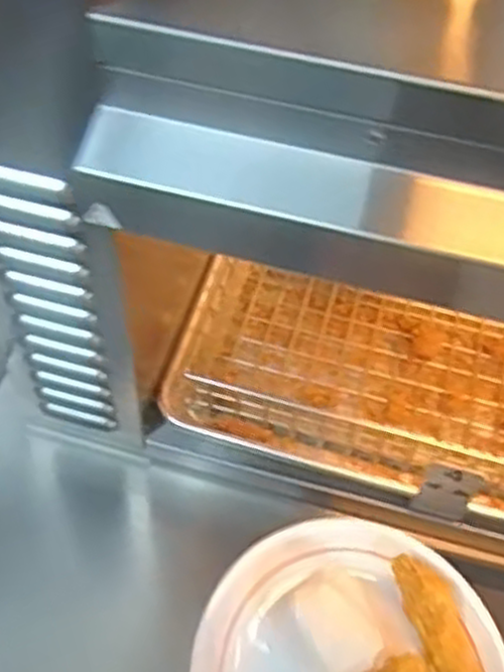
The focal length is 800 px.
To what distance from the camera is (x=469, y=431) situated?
2.284ft

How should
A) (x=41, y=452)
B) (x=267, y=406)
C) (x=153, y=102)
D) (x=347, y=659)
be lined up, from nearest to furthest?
(x=153, y=102) → (x=347, y=659) → (x=267, y=406) → (x=41, y=452)

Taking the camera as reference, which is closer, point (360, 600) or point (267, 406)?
point (360, 600)

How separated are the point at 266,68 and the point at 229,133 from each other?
0.04m

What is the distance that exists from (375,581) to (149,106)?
41.6 centimetres

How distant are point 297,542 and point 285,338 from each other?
0.19 meters

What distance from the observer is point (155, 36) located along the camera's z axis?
1.155 feet

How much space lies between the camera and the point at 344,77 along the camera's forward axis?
35.0cm

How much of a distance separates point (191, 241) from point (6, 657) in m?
0.47

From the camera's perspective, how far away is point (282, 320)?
2.469 ft

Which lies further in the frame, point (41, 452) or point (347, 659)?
point (41, 452)

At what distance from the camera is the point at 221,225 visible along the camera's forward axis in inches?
15.35

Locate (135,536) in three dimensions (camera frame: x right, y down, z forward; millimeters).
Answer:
(-101, 172, 734)

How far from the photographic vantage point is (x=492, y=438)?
0.69 m

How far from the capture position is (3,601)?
0.72 meters

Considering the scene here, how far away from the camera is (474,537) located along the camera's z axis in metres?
0.67

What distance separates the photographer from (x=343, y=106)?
1.188 ft

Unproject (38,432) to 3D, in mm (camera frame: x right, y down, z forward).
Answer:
(-187, 82, 730)

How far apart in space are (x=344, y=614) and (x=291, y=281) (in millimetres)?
311

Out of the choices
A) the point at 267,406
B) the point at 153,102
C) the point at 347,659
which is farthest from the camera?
the point at 267,406

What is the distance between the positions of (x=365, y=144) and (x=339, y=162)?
0.055 ft

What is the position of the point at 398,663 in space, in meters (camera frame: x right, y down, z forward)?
(0.104, 0.226, 0.596)

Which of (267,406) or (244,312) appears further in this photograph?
(244,312)
